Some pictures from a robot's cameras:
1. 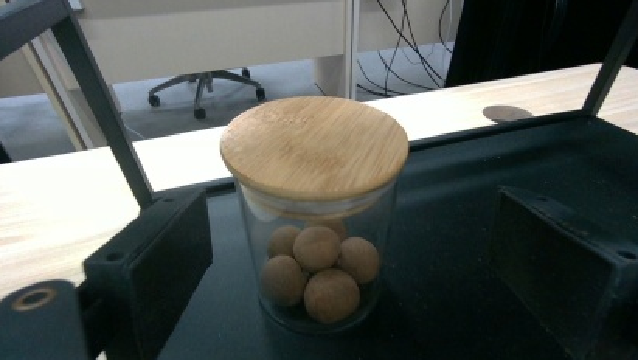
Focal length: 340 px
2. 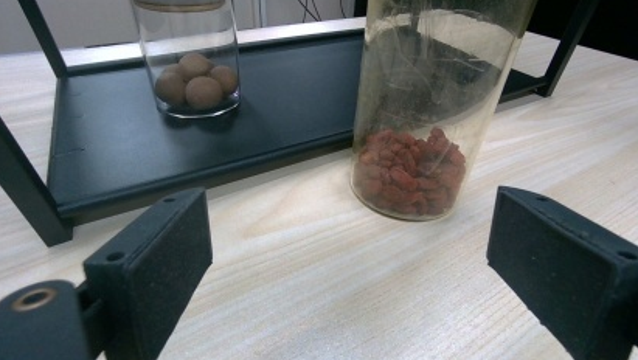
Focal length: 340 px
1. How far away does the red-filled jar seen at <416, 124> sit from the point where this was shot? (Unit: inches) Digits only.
5.9
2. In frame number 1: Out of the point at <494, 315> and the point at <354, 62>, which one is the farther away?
point at <354, 62>
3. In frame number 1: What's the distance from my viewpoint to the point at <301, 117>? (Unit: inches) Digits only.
5.3
